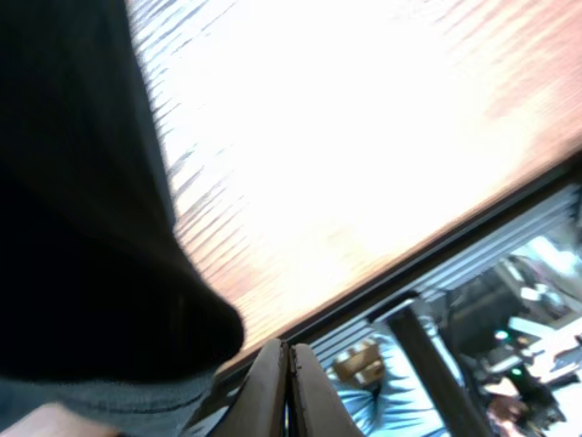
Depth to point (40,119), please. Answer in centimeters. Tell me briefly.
Roughly 11.5 cm.
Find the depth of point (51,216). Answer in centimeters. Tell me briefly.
Looks like 13.2 cm.
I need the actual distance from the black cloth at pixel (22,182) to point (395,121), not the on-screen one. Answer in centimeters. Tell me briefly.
About 14.9 cm apart.
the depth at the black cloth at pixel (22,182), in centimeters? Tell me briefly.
Somewhere near 12.4 cm.
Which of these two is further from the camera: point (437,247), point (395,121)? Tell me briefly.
That's point (437,247).
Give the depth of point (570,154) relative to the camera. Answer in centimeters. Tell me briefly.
Estimated at 26.8 cm.
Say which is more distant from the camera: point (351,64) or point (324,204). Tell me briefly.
point (324,204)
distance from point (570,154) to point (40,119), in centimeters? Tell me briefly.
Best guess: 30.6 cm.
